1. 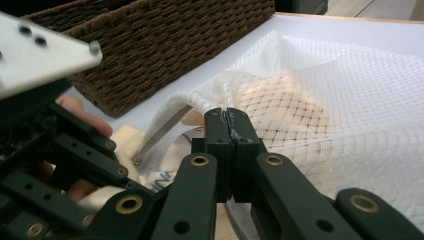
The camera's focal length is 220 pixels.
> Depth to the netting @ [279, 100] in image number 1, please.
221 mm.
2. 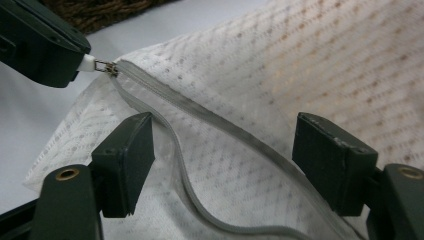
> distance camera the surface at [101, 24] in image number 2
191 mm.
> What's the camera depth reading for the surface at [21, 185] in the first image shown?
105 mm.
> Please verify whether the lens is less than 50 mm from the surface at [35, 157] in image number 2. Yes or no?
No.
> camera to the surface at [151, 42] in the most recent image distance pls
188 mm.
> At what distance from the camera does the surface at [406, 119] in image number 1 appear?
193 mm.
